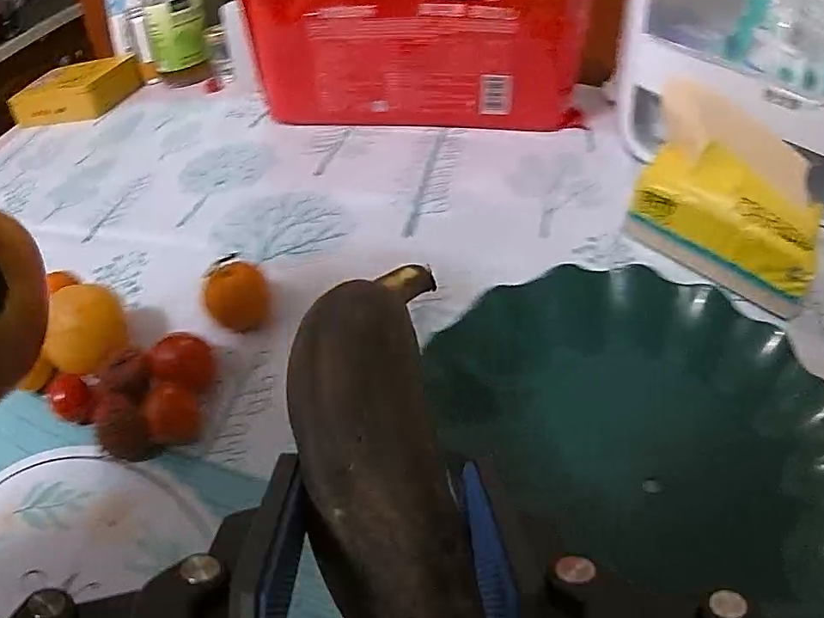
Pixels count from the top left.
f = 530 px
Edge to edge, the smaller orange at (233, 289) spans 1.5 inches.
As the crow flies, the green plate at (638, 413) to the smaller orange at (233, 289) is 8.5 inches.
